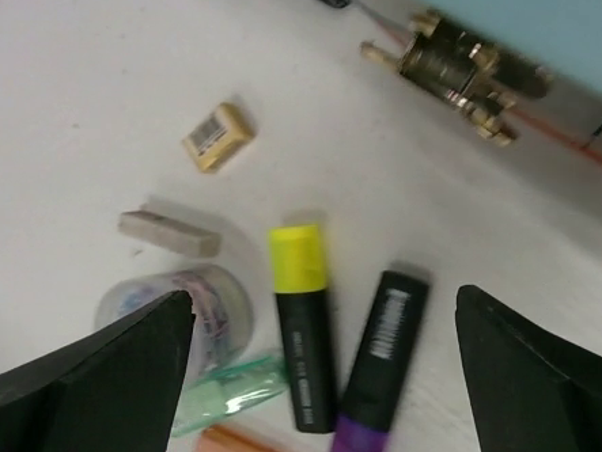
The straight-line distance between the purple highlighter located at (374, 369) and the yellow highlighter located at (301, 350) is 3.8 cm.
The Euclidean distance from the spot at (370, 87) to the spot at (585, 141) measures 9.9 cm.
From the viewpoint of this photo, the yellow highlighter located at (301, 350) is 26.4 cm away.
The distance between the lens and the purple highlighter located at (374, 369) is 24.8 cm.
